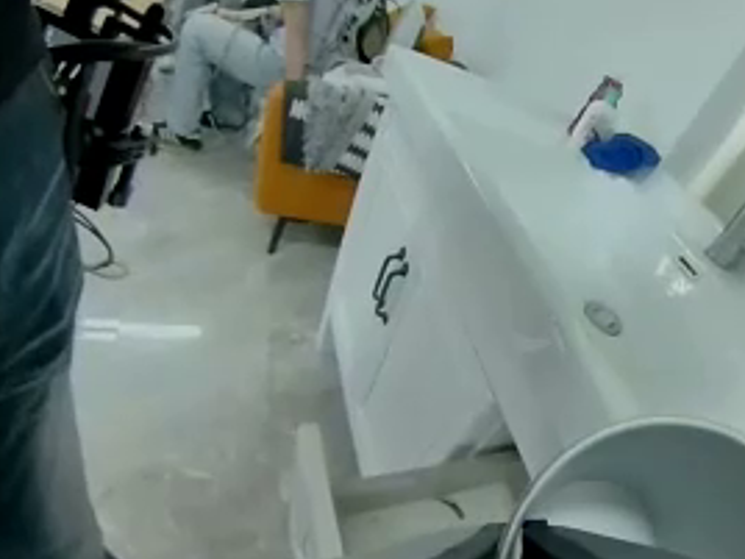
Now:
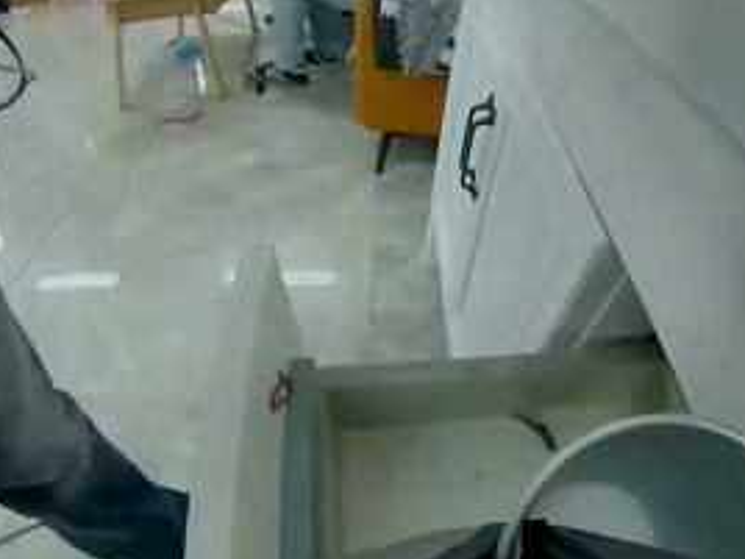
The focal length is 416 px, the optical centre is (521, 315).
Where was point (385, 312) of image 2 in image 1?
[282, 394]
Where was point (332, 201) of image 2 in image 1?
[227, 280]
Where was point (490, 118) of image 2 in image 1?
[403, 270]
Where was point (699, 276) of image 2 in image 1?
[539, 438]
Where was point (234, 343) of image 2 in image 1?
[313, 485]
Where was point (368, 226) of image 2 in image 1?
[263, 309]
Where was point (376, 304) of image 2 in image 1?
[274, 386]
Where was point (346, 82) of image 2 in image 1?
[241, 154]
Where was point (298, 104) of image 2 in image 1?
[191, 171]
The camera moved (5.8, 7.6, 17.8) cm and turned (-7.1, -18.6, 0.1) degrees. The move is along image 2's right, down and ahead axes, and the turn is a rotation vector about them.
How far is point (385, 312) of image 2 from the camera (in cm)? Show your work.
In image 1: (282, 394)
Lens distortion: too large to triangulate
Estimated depth ≈ 93.5 cm
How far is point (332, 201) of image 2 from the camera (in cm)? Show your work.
In image 1: (227, 280)
Lens distortion: too large to triangulate
Estimated depth ≈ 110.1 cm
